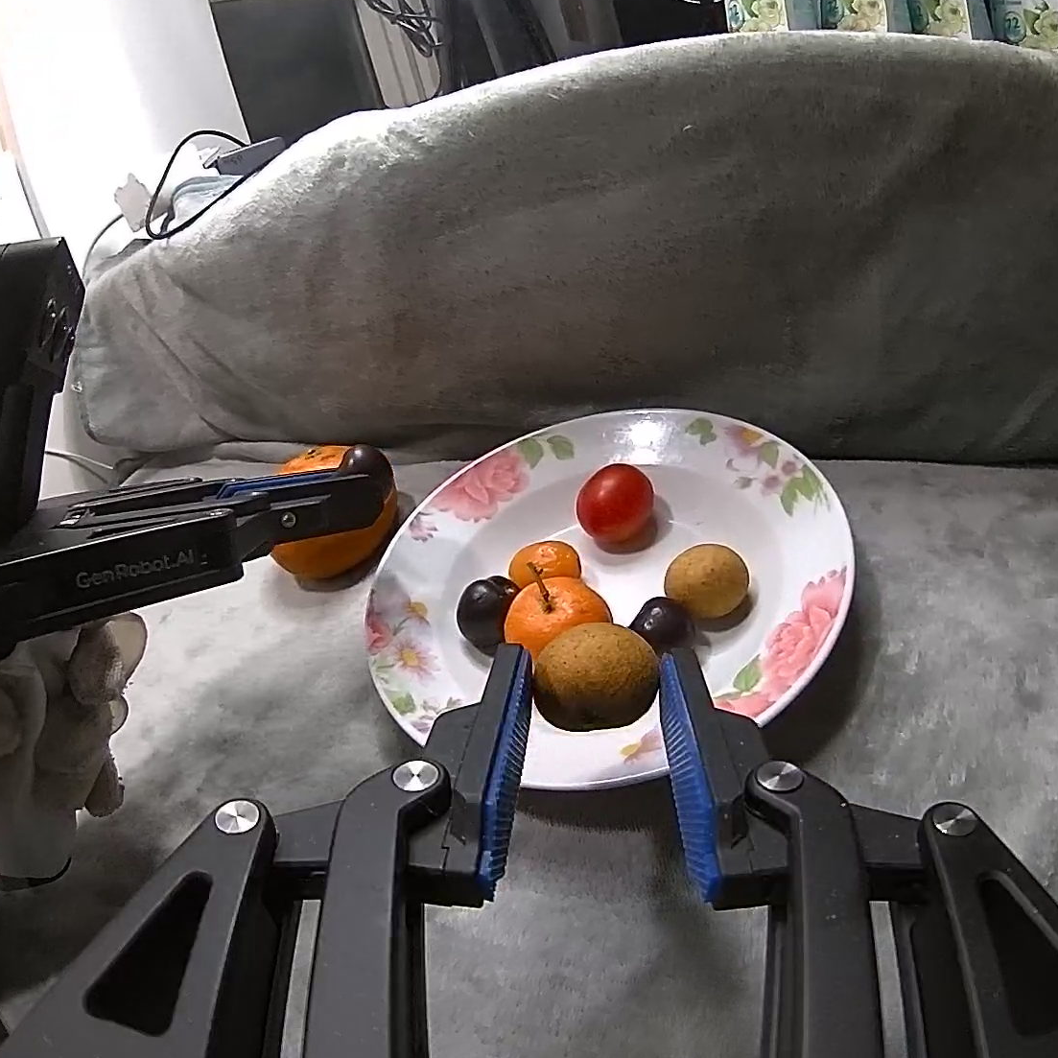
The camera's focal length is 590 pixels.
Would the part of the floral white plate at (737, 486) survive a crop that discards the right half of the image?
no
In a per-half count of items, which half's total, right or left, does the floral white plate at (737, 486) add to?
right
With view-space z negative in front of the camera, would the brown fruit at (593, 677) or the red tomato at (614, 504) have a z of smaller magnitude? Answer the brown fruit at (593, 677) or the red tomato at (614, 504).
the brown fruit
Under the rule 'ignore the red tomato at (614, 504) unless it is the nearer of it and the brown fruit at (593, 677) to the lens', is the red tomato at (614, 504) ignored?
yes
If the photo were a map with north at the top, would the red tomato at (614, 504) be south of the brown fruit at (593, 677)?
no
